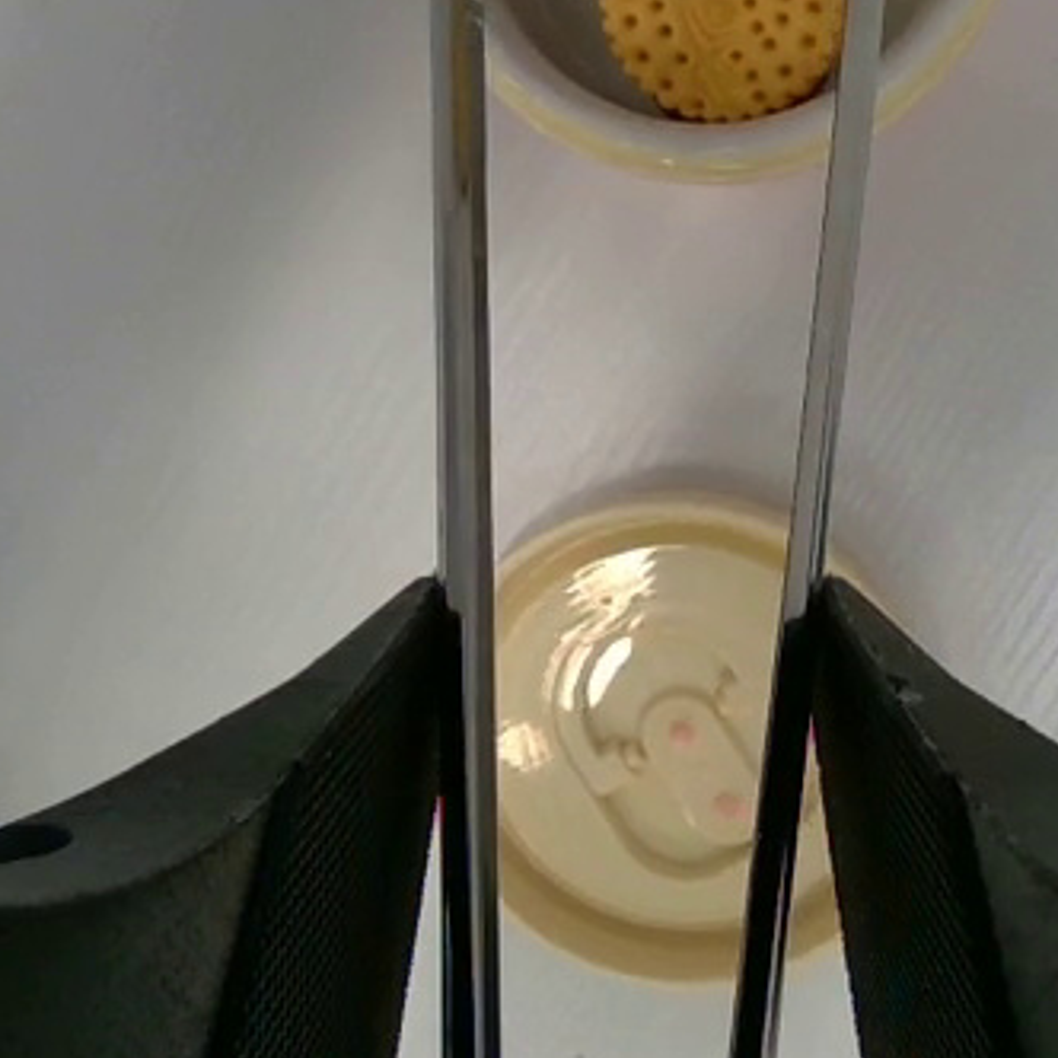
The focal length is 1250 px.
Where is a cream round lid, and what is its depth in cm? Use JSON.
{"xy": [638, 607], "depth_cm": 29.1}
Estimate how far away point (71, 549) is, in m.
0.315
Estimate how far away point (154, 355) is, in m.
0.304
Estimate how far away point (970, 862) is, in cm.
7.6
